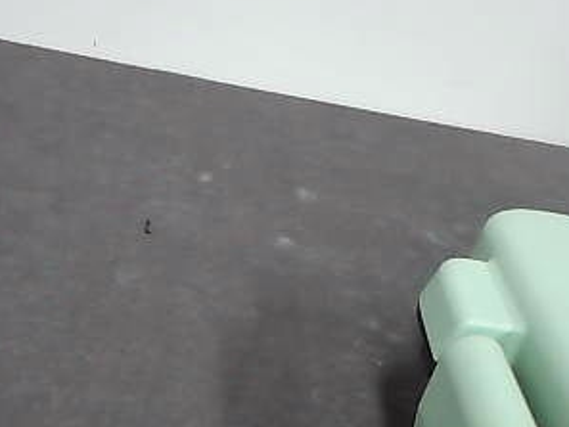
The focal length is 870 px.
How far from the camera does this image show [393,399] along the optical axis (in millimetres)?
369

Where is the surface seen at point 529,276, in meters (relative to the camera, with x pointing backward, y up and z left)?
(-0.305, -0.022, -0.086)

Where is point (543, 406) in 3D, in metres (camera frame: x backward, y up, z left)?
(-0.259, -0.058, -0.078)

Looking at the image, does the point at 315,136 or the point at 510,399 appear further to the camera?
the point at 315,136

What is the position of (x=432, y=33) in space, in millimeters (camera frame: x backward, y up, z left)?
(-706, 141, -116)

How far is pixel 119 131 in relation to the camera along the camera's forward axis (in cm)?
57.5

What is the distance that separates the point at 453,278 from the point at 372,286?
14.5 centimetres

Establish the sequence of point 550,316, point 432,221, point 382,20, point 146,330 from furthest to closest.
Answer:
point 382,20 > point 432,221 > point 146,330 > point 550,316

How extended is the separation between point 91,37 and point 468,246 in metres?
0.348

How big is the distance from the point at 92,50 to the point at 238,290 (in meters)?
0.345

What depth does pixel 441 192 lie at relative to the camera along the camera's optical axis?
1.948 ft

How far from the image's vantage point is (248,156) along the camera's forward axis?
582 mm

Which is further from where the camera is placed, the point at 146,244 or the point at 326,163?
the point at 326,163

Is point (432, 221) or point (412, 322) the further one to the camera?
point (432, 221)

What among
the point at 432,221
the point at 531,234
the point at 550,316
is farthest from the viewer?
the point at 432,221

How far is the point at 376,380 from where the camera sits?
0.380 metres

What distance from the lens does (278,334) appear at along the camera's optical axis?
1.301 feet

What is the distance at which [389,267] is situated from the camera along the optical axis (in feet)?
1.576

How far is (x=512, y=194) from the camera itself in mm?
618

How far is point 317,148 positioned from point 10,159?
0.709 feet

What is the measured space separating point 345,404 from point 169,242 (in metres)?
0.143

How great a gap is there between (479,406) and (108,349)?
168 mm

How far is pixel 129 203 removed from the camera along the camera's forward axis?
0.482 meters
